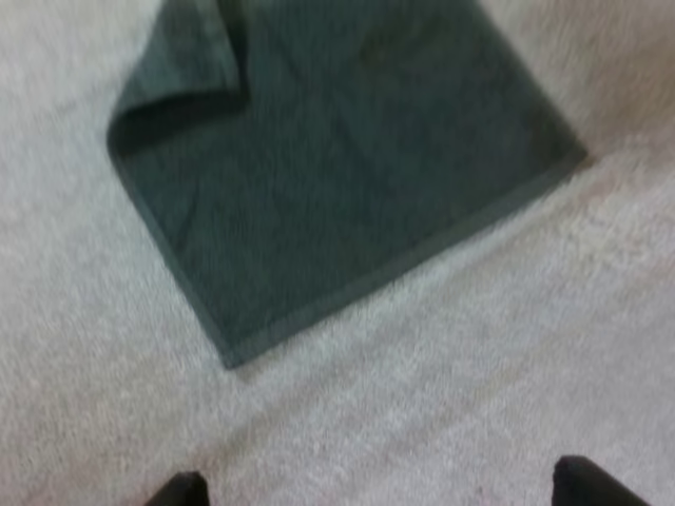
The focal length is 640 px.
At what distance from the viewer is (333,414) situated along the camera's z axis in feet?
1.260

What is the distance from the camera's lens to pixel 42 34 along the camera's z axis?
41.1 centimetres

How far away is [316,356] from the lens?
0.391m

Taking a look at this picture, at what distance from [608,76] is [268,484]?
0.363m

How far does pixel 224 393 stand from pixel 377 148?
18.6cm

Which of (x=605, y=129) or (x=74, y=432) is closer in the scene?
(x=74, y=432)

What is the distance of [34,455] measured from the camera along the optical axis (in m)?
0.357

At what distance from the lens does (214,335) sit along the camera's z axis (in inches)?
15.15

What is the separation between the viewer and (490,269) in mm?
419

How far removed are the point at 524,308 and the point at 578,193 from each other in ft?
0.300

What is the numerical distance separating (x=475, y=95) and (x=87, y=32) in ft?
0.850

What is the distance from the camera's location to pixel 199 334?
1.264 feet

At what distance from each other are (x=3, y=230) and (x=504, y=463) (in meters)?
0.330

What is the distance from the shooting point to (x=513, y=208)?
431 millimetres

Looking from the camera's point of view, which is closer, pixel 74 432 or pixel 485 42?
pixel 74 432

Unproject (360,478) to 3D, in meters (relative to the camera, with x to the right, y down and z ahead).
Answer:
(0.005, 0.125, 0.377)

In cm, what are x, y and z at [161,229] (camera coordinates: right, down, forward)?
(-11.6, -2.2, 39.6)

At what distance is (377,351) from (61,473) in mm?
190

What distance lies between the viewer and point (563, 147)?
44.7cm

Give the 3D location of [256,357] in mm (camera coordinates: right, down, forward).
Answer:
(-56, 56, 386)
